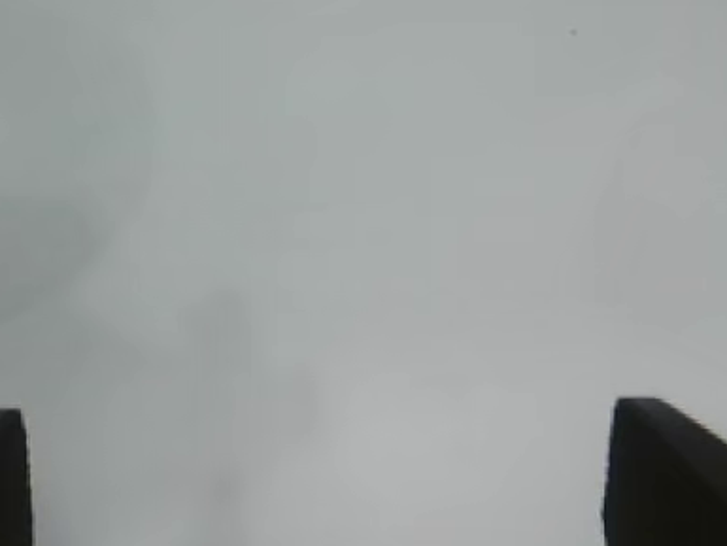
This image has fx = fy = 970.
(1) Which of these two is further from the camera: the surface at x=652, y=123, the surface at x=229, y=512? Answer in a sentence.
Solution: Between the surface at x=652, y=123 and the surface at x=229, y=512, the object deeper in the scene is the surface at x=652, y=123.
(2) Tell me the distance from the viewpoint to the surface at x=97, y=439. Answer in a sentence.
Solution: From where the picture was taken, the surface at x=97, y=439 is about 361mm away.
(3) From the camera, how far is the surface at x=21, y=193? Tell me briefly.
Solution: The depth at the surface at x=21, y=193 is 437mm.
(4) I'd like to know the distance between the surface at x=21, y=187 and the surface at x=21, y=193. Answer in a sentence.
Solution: distance from the surface at x=21, y=187 to the surface at x=21, y=193 is roughly 3mm
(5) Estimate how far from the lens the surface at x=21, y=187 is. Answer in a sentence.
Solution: Seen from the camera, the surface at x=21, y=187 lies at a depth of 438mm.
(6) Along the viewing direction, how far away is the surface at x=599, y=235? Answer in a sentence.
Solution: The image puts the surface at x=599, y=235 at a depth of 422mm.
